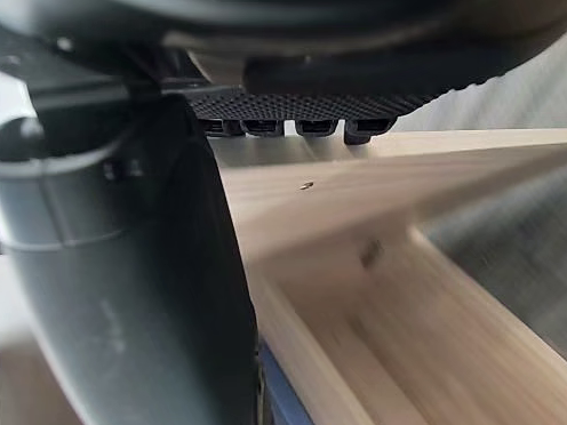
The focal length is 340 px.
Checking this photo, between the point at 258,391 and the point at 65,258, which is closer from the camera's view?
the point at 65,258

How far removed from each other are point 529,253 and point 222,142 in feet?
2.42

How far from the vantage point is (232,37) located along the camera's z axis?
48 millimetres

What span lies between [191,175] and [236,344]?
0.03 m

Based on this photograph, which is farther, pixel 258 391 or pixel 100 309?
pixel 258 391

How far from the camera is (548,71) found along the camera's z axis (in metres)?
0.59

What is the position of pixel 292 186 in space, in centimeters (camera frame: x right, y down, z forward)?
(0.4, -1.2, 15.7)

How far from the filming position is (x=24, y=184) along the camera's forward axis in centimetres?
4.6

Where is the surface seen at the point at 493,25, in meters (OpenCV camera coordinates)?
(0.030, -0.027, 0.050)

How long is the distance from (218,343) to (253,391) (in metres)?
0.02

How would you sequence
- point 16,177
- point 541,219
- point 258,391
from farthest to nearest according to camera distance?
1. point 541,219
2. point 258,391
3. point 16,177

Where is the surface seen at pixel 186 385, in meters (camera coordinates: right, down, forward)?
(-0.017, 0.030, 0.061)

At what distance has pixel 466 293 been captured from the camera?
68.9 centimetres

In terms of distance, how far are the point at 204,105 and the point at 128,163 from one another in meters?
0.03

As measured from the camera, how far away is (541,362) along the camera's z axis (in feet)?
1.97

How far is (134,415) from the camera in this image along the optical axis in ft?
0.20

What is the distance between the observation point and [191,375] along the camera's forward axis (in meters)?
0.06

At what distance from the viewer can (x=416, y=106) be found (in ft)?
0.26

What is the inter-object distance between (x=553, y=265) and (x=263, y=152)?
724 millimetres

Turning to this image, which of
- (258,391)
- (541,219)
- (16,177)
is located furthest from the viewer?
(541,219)

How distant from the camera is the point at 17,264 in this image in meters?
0.05

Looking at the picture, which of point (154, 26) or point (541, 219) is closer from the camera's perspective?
point (154, 26)
